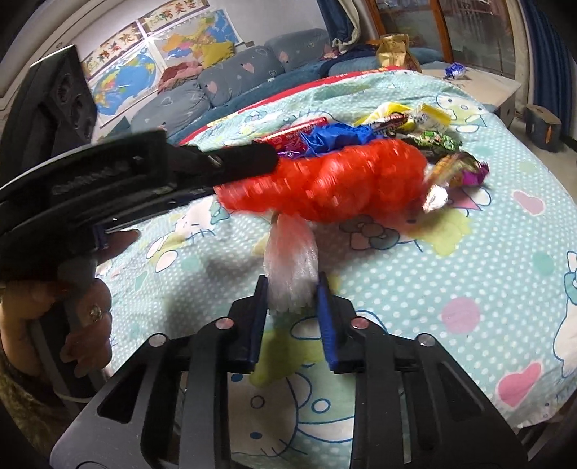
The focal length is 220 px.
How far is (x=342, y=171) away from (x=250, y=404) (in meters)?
0.135

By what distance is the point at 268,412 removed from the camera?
8.5 centimetres

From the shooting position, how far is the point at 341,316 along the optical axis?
8.4cm

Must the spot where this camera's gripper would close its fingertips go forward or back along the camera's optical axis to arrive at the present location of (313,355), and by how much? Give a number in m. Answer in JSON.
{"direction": "back", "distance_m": 0.028}

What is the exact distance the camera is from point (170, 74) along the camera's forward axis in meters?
1.863

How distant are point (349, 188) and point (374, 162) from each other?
0.023 meters

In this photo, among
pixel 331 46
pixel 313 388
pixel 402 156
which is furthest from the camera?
pixel 331 46

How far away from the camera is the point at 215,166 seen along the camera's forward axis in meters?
0.089

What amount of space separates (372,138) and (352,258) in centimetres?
10.7

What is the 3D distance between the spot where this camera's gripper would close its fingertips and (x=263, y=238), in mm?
62

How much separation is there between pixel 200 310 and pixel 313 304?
0.086 meters

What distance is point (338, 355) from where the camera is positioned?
0.066 metres

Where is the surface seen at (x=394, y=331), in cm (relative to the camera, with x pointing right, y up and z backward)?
(5.3, -5.0, -9.3)

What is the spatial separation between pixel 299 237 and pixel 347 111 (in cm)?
21.5

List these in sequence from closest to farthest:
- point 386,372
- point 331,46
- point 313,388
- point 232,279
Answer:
point 386,372 → point 313,388 → point 232,279 → point 331,46

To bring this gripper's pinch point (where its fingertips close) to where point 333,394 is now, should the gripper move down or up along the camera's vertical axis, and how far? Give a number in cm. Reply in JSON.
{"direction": "down", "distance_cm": 4.2}

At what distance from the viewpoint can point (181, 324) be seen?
0.467 feet

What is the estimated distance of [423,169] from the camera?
0.118m

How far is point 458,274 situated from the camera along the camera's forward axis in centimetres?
9.5

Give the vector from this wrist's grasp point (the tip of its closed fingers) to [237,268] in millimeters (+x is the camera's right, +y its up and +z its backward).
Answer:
(-39, 7, -35)

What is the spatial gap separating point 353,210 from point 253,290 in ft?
0.272

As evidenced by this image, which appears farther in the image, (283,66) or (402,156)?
(283,66)

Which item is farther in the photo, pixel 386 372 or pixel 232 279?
pixel 232 279

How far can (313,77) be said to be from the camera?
70.04 inches

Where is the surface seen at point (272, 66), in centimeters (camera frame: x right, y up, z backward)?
(-18.5, 194.4, -212.5)

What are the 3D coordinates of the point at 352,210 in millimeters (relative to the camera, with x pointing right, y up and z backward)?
(36, 11, -121)

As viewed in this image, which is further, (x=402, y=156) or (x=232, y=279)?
(x=232, y=279)
